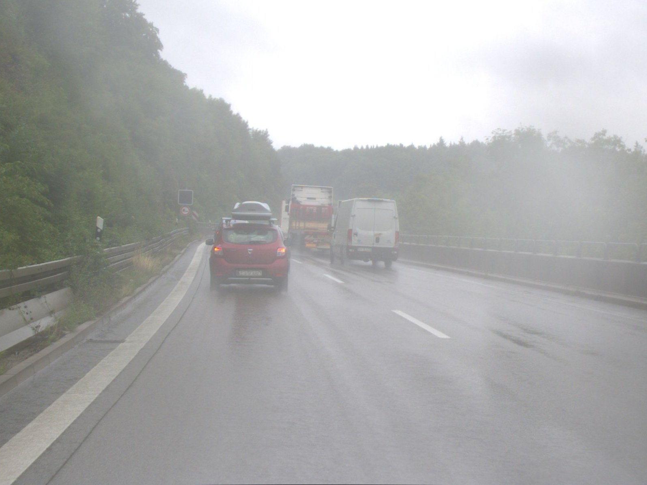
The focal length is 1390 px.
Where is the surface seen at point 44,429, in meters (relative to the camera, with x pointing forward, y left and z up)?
(10.15, 2.05, -1.36)

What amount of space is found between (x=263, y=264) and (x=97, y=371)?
15039mm

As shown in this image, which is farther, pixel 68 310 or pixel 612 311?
pixel 612 311

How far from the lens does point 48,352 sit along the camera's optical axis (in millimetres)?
14969

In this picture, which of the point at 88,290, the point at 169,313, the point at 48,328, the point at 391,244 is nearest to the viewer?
the point at 48,328

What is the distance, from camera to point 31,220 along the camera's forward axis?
23.2 meters

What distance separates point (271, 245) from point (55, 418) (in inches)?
730

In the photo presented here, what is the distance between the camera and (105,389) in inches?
490

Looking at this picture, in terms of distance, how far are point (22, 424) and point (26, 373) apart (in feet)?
9.46

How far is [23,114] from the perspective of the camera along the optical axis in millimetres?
34375

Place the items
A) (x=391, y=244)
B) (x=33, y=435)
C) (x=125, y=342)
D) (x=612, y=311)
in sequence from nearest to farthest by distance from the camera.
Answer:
(x=33, y=435), (x=125, y=342), (x=612, y=311), (x=391, y=244)

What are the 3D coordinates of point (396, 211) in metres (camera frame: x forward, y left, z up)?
(50.98, -2.68, 1.13)

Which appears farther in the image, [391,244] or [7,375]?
[391,244]

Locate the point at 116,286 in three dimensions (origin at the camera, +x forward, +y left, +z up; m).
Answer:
(22.62, 3.39, -0.71)

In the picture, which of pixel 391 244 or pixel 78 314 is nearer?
pixel 78 314

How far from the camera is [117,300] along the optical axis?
2058 centimetres

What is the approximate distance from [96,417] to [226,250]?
18547 millimetres

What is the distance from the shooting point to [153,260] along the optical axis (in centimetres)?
3444

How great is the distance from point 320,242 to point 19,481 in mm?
61115

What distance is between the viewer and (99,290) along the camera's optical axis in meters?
20.6

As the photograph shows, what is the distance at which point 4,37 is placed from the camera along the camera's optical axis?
37.2m

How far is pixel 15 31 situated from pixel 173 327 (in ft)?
87.2

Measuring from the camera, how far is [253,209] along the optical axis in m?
29.3
